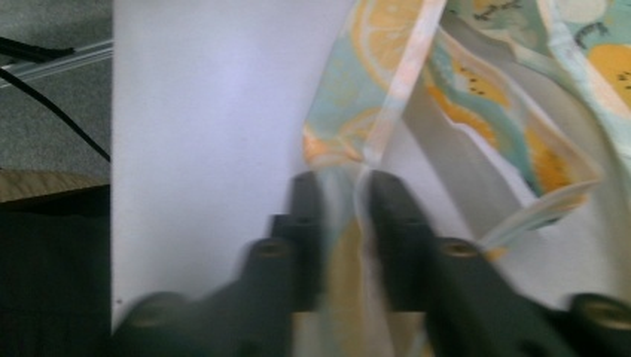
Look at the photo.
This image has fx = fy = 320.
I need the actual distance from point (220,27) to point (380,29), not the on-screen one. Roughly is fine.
about 80 millimeters
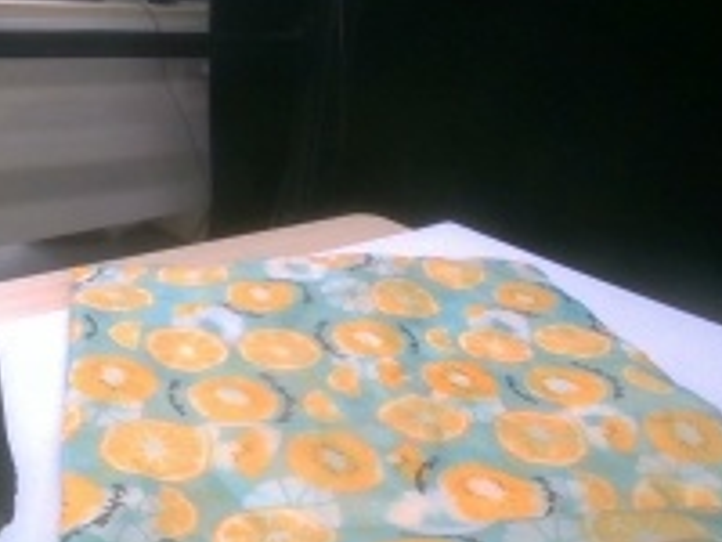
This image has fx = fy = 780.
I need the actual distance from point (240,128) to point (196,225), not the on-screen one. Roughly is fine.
about 469 millimeters
